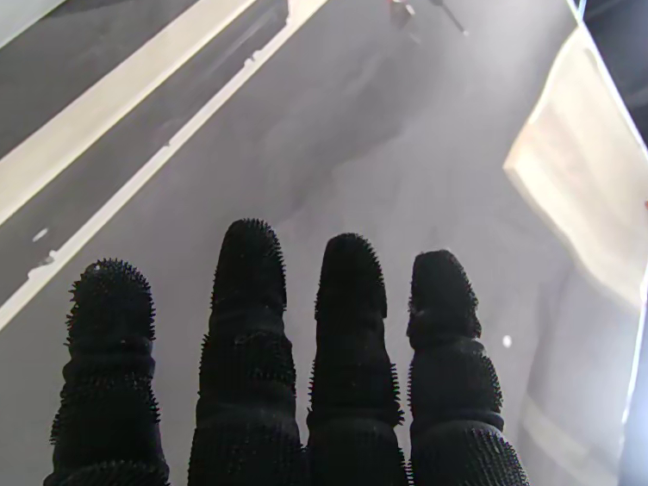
From the viewpoint of this photo, point <628, 198> is 117.4 centimeters away.
The camera sees point <91, 90> at a depth of 48.5 centimeters.
Between point <575, 381> and point <96, 58>, the greater distance from the camera belongs to point <575, 381>.
Measured from the camera, point <607, 366> is 97.7 centimeters away.
Point <582, 65> lies at roughly 112.0 centimeters from the camera.
Point <191, 145> appears at a camera distance of 53.8 centimeters.
